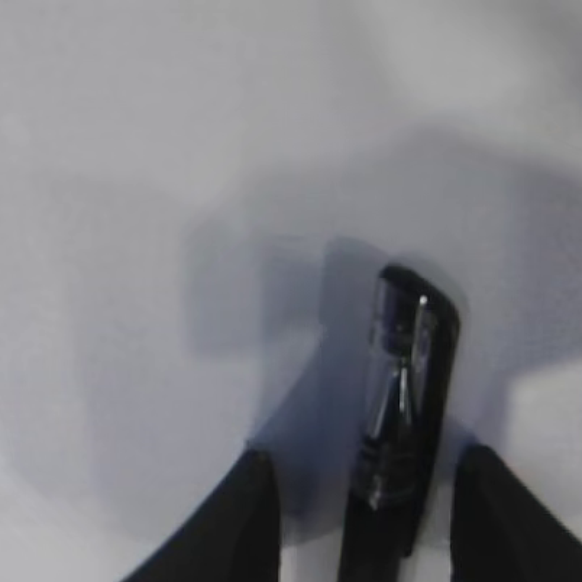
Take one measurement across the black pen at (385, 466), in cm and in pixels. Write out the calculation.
Actual span ~ 1.3 cm
Endpoints: (355, 462), (432, 473)
Apparent span = sqrt((432 - 355)**2 + (473 - 462)**2) = 78 px
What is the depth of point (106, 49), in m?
0.093
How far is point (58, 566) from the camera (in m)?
0.124
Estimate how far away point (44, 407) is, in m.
0.113
